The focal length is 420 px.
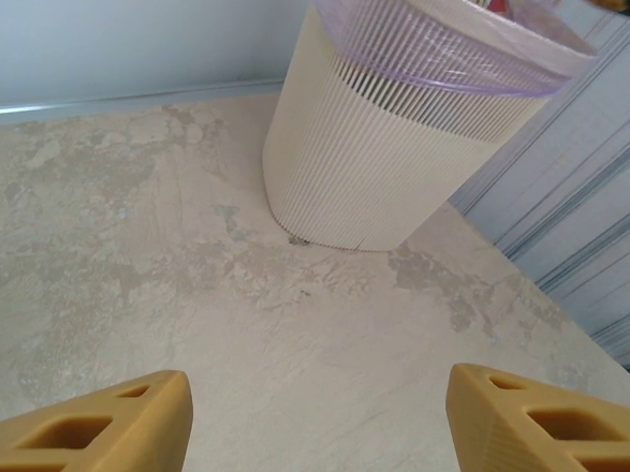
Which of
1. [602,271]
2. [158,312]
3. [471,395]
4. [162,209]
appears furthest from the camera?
[602,271]

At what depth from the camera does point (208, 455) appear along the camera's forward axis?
1.039 ft

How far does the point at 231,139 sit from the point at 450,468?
1.522 feet

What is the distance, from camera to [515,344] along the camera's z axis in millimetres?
542

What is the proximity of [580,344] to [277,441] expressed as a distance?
485 mm

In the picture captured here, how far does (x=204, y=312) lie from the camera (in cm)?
39.2

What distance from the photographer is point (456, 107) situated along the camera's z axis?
0.366 metres

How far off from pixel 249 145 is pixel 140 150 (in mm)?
150

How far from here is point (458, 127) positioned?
1.263 feet

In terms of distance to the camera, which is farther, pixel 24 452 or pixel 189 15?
pixel 189 15

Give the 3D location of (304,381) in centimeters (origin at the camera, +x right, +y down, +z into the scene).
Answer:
(-1.0, 13.5, 38.8)

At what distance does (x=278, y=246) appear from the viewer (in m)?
0.484

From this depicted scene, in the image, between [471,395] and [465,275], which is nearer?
[471,395]

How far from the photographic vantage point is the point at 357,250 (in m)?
0.535

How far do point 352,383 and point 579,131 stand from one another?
0.504m

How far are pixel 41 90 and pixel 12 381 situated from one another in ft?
1.334

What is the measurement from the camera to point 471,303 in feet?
1.839

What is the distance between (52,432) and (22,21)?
566mm

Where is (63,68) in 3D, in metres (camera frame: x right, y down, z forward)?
(-0.328, -0.219, 0.536)

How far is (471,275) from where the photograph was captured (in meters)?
0.600

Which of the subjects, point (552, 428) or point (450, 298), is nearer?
point (552, 428)

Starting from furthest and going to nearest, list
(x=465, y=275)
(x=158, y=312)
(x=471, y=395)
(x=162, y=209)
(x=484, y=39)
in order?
(x=465, y=275), (x=162, y=209), (x=158, y=312), (x=484, y=39), (x=471, y=395)

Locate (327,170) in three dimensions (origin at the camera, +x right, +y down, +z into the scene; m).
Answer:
(0.013, -0.067, 0.427)
